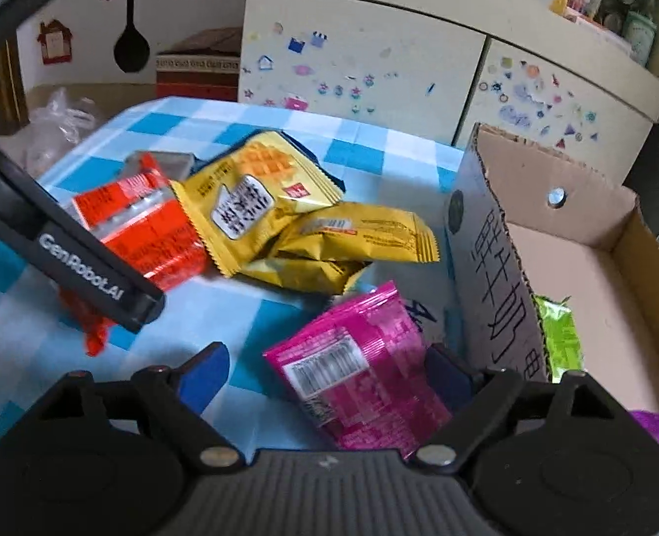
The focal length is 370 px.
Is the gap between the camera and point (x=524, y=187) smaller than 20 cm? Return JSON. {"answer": false}
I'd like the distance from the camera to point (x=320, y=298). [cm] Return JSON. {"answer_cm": 20.8}
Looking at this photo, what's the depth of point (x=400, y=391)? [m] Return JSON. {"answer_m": 0.148}
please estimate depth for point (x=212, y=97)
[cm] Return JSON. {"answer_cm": 57.3}
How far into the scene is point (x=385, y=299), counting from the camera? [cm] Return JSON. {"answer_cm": 16.6}
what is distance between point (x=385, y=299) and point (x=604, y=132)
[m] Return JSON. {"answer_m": 0.411}
